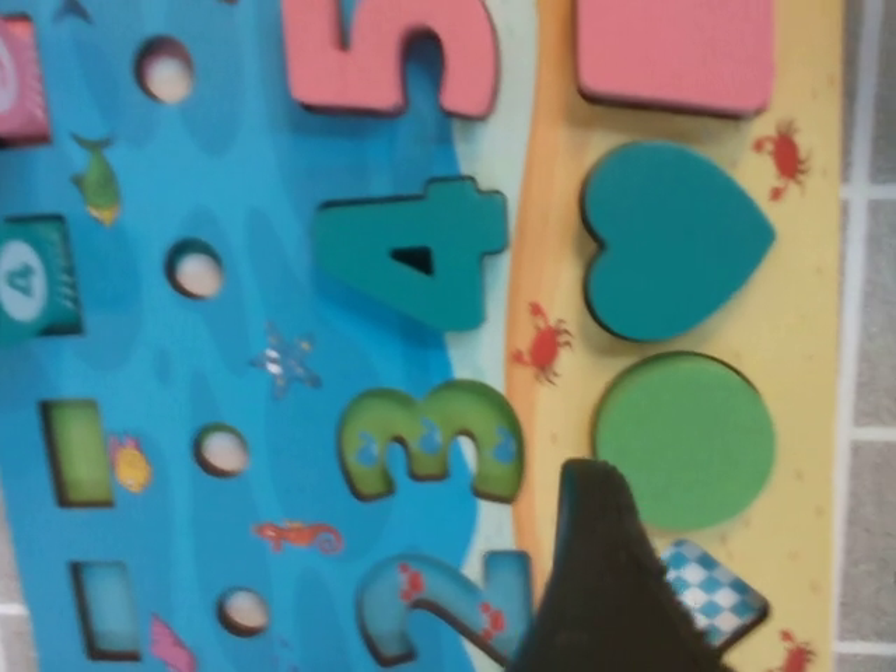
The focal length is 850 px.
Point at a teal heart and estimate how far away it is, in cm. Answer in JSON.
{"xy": [669, 241], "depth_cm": 16.1}
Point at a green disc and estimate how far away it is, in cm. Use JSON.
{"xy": [683, 441], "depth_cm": 16.9}
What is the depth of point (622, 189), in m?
0.16
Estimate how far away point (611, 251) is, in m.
0.16
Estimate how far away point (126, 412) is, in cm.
19.2
